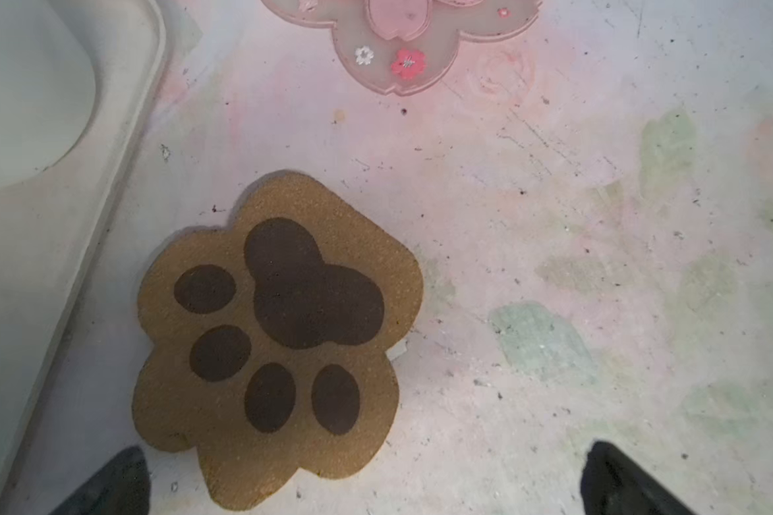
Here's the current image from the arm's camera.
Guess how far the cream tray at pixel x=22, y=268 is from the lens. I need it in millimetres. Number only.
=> 188
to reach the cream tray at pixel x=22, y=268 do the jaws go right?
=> no
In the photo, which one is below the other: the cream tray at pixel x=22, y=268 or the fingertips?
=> the fingertips
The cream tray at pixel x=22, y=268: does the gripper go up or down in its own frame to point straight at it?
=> down
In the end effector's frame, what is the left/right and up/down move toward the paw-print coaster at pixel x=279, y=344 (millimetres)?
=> 37 to the left, then 48 down
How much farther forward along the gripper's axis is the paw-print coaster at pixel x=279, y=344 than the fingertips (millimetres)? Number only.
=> 79
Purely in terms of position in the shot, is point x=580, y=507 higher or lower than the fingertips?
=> lower
